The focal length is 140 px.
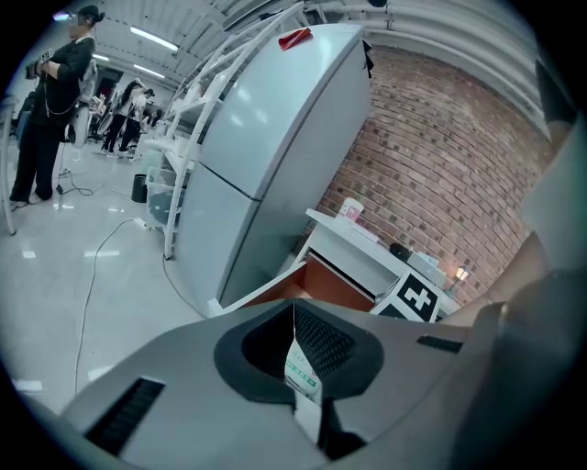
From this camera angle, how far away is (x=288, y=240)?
79.5 cm

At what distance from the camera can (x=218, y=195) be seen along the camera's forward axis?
464mm

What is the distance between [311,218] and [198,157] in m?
0.741

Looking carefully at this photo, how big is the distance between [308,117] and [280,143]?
0.472 feet

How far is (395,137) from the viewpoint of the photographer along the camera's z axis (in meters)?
0.647

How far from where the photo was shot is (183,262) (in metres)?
0.673

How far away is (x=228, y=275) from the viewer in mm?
512

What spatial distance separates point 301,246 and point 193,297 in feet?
2.418

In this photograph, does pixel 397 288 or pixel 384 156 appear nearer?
pixel 397 288

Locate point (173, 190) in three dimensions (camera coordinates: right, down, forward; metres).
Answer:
(-0.683, -0.246, 0.637)

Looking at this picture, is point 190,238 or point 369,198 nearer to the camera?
point 190,238

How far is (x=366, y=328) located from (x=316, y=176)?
65.5cm

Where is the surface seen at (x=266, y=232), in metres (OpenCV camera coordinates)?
(-0.108, -0.002, 0.565)

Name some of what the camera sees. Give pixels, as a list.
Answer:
- packet (304,369)

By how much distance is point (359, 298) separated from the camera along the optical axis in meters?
0.325

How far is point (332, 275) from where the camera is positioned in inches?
14.20

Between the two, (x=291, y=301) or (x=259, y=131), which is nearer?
(x=291, y=301)

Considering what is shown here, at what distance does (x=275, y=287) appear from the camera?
313 mm
